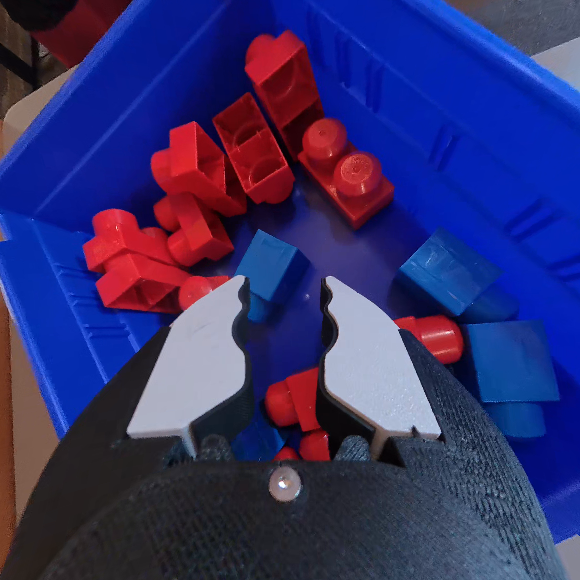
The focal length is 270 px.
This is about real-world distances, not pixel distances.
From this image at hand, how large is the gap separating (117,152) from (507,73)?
199 mm

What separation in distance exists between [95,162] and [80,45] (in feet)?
5.662

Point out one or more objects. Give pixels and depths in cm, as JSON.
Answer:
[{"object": "blue bin", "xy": [452, 122], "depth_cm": 11.0}]

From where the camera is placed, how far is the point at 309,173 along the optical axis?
189 mm

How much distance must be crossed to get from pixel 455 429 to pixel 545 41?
24.9 cm

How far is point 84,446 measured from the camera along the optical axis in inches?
2.25

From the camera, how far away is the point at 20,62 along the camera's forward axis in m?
1.508

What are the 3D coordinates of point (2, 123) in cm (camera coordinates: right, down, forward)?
(-34.4, -19.9, 32.6)

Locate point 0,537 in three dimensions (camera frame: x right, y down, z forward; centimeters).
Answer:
(-26.0, 22.2, 23.3)

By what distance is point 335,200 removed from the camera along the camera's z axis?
0.177m

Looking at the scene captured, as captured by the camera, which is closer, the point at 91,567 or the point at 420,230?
the point at 91,567

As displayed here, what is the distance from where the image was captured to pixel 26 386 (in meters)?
0.262

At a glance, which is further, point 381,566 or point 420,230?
point 420,230

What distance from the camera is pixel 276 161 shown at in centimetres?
18.9

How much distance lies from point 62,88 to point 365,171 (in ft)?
0.538

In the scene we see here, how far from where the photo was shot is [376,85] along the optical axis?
0.431ft

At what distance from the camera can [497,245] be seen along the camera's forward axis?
0.430ft

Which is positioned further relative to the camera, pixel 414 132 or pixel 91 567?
pixel 414 132
